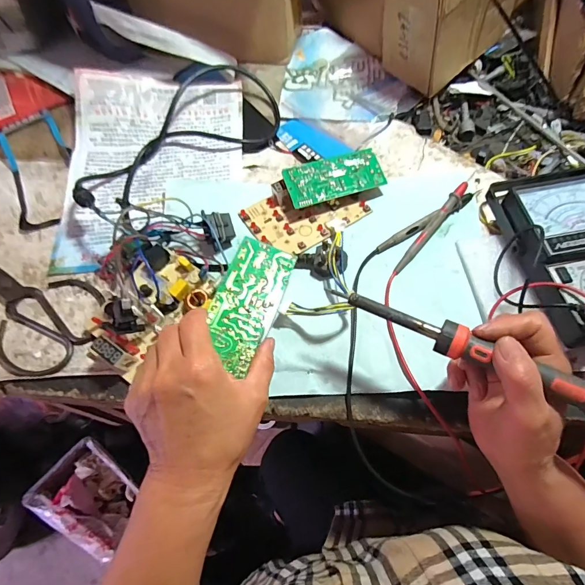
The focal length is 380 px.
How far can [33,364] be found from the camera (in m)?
0.393

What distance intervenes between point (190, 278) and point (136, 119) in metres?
0.258

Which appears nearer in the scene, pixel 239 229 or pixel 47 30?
pixel 239 229

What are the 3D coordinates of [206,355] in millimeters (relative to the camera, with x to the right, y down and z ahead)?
(-60, 46, 280)

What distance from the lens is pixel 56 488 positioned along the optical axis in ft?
3.079

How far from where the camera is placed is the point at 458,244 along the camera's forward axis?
39.4cm

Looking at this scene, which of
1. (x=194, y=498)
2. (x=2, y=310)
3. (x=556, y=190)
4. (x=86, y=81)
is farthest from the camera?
(x=86, y=81)

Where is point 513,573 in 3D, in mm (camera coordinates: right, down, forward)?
(152, 193, 241)

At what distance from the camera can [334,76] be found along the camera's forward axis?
53.1 centimetres

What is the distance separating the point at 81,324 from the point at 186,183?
0.194 m

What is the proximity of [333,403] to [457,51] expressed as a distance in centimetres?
44.0

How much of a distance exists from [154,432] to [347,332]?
0.185 meters

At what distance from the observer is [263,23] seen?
0.513m

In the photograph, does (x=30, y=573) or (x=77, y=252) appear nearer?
(x=77, y=252)

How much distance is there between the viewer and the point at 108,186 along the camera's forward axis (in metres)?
0.492

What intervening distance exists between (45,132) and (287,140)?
0.320 metres

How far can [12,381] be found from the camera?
0.387m

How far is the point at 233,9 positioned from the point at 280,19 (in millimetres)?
59

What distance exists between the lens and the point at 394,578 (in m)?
0.280

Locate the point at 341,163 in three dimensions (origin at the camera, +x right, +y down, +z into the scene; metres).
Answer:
(0.058, -0.146, 0.439)

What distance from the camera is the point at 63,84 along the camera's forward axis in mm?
568

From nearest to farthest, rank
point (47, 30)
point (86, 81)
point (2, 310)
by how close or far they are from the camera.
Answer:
1. point (2, 310)
2. point (86, 81)
3. point (47, 30)
